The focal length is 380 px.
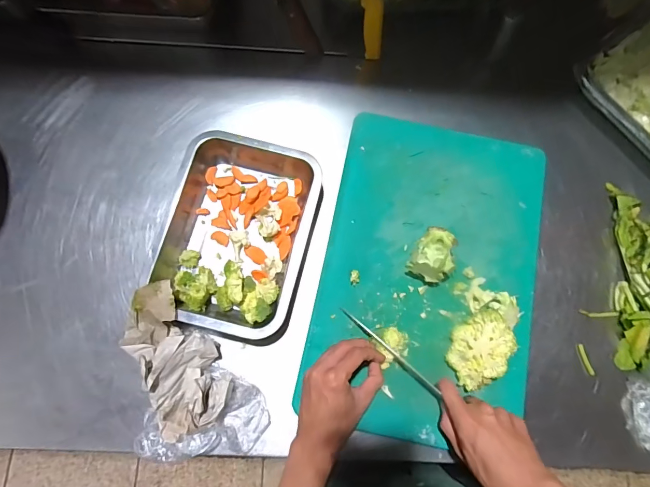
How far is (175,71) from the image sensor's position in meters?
0.602

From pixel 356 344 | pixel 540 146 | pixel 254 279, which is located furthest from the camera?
pixel 540 146

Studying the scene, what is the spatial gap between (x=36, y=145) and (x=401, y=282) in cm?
56.4

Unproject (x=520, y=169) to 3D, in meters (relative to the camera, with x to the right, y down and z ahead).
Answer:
(0.292, -0.111, 0.565)

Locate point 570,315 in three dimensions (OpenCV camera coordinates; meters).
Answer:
(0.347, 0.102, 0.532)

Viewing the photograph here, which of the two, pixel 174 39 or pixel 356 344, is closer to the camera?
pixel 356 344

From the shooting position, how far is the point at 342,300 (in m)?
0.521

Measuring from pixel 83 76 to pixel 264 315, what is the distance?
471mm

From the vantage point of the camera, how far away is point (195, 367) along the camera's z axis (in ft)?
1.584

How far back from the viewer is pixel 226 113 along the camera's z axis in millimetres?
593

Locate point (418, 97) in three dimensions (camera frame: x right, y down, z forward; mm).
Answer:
(153, -239, 618)

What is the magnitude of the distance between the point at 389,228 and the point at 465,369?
8.31 inches

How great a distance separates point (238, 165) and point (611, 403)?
624mm

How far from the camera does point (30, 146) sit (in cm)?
54.9

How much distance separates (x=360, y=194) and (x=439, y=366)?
26.1 cm

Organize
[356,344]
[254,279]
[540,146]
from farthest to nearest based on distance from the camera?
[540,146] → [254,279] → [356,344]

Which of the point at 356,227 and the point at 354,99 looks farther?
the point at 354,99

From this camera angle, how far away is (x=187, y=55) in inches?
23.76

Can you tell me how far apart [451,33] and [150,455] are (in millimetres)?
749

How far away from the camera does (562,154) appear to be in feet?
1.907

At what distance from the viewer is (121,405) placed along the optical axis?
49.3 cm

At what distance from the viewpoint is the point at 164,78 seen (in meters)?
0.598
